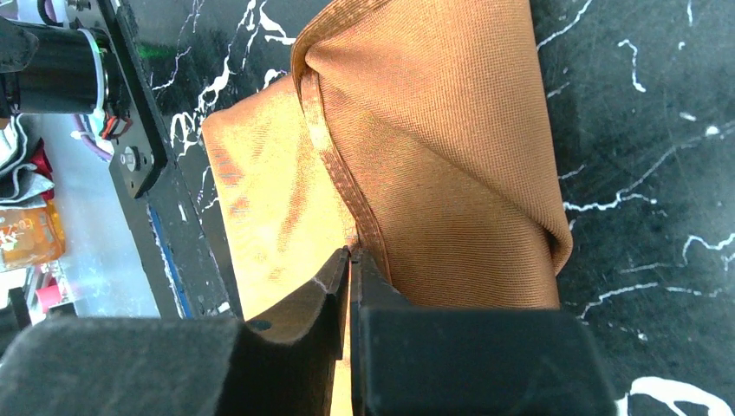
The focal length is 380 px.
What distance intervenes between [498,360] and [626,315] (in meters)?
0.09

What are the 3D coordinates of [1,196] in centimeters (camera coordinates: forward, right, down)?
(46.4, -45.7, -1.9)

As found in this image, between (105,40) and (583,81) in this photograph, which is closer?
(583,81)

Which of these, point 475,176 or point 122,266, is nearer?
point 475,176

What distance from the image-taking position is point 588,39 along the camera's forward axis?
9.4cm

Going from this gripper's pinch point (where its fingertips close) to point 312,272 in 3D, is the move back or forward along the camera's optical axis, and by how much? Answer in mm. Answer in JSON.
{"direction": "forward", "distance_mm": 22}

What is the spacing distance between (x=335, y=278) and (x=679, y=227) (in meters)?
0.09

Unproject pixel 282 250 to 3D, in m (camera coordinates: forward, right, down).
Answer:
(0.180, -0.041, 0.018)

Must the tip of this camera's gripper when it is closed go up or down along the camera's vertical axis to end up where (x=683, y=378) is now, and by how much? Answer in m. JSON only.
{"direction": "down", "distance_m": 0.024}

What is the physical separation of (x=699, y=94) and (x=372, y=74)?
80 millimetres

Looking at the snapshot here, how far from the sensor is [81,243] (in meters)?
0.48

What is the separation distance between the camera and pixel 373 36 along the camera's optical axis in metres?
0.11

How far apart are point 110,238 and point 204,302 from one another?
196mm

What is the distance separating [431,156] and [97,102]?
11.45 inches

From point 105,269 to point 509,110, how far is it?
1.570ft

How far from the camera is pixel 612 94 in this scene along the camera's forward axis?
9.3cm

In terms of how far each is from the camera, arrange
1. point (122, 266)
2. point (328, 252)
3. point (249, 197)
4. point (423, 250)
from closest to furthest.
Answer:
point (423, 250) → point (328, 252) → point (249, 197) → point (122, 266)

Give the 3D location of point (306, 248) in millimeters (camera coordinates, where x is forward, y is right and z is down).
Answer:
(170, -28, 16)

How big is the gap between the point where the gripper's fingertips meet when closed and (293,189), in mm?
40

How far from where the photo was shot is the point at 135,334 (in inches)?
1.27

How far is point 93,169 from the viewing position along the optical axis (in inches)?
15.19

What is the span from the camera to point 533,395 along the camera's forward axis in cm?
2.9

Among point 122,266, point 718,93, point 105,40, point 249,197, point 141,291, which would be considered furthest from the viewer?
point 122,266

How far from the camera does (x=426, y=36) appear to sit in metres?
0.10

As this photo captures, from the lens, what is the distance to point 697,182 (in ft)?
0.28

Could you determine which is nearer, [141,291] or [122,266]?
[141,291]

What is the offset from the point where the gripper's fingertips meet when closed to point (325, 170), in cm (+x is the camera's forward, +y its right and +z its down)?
(0.1, -0.9, -3.4)
